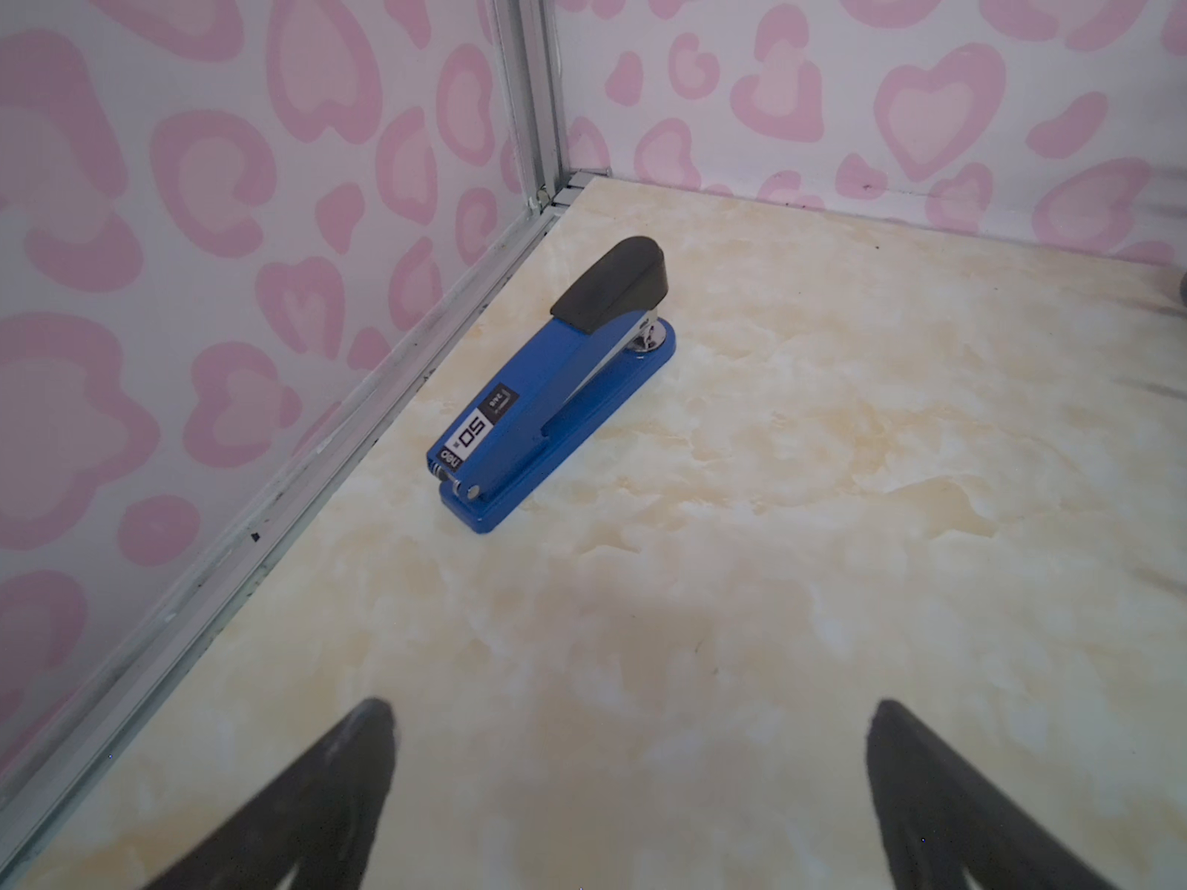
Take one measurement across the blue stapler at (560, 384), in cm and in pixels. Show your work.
Actual span ≈ 5.4 cm
Edges: (523, 346), (600, 425)
Apparent span = √((600 - 523)² + (425 - 346)²) = 110 px
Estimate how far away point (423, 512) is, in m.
0.228
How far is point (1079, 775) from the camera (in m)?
0.160
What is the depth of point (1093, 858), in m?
0.148
